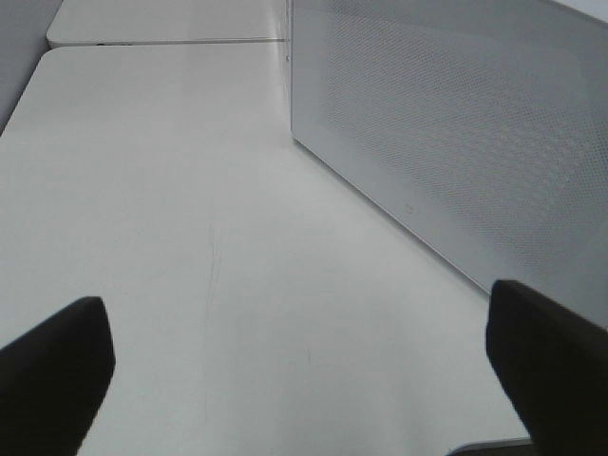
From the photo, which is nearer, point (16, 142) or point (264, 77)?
point (16, 142)

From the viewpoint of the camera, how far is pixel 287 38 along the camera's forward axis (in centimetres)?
47.4

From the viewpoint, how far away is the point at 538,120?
0.30 meters

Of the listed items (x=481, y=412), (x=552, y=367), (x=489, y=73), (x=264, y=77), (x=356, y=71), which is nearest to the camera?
(x=552, y=367)

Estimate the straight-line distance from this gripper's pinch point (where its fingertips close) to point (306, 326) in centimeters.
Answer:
29.4

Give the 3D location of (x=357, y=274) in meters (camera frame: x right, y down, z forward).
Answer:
(0.052, 0.063, 0.441)

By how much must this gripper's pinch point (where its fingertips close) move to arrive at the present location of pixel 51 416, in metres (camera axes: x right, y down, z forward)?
(-0.050, 0.010, -0.026)

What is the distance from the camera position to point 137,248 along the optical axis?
45.8 cm

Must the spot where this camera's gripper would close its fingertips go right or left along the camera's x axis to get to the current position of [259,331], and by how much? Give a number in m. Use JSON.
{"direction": "left", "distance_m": 0.036}

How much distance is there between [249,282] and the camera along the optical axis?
0.43m

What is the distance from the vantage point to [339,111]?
0.46 metres

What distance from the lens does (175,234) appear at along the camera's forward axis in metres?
0.47

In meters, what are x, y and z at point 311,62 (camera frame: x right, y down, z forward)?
(0.009, -0.142, 0.460)

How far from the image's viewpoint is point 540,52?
0.918 ft

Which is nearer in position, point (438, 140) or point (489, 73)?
point (489, 73)

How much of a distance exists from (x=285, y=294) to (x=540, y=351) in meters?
0.34

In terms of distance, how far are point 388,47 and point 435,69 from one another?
0.05m

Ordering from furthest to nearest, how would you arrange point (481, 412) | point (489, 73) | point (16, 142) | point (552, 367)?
point (16, 142) → point (481, 412) → point (489, 73) → point (552, 367)

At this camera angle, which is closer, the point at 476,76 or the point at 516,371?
the point at 516,371

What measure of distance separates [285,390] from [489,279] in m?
0.20

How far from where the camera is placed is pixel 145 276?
43.7 cm

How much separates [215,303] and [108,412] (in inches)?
4.54

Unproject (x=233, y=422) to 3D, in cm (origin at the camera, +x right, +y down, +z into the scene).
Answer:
(-5.2, 16.1, 35.4)

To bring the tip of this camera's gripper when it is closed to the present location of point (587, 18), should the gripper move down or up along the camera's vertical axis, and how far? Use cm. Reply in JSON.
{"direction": "up", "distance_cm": 13.1}

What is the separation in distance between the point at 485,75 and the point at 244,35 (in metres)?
0.49

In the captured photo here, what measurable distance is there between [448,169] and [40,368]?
343mm

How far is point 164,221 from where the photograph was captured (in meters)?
0.48
